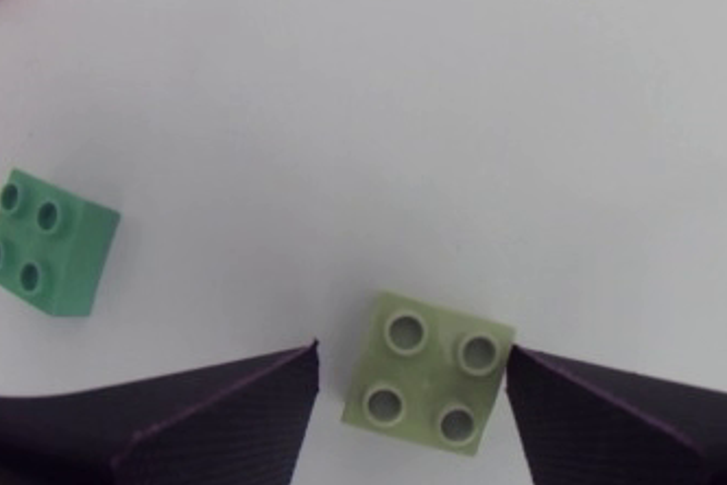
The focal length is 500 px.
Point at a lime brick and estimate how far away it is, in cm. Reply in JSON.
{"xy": [433, 368], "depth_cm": 10.2}
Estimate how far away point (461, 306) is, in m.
0.125
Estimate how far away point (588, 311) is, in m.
0.127
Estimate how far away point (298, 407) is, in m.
0.103
